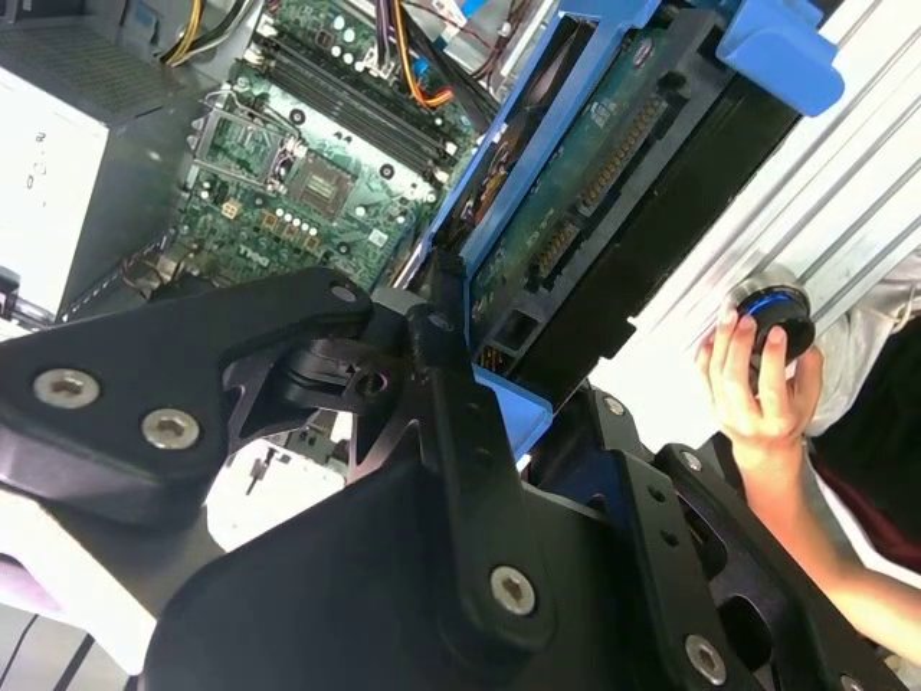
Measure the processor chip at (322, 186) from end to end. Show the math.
Actual span ~ 4.2 cm
Edge pixels: (296, 172), (346, 198)
Span in pixels = sqrt((346 - 296)**2 + (198 - 172)**2) = 56 px
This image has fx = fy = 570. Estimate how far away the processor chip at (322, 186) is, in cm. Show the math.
Depth = focal length * actual span / span in pixels = 570 * 4.2 / 56 = 42.8 cm
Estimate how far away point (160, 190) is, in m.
0.41
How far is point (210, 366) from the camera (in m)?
0.08
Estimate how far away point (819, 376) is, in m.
0.51
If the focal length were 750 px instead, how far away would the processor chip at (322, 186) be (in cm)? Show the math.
Depth = focal length * actual span / span in pixels = 750 * 4.2 / 56 = 56.2 cm
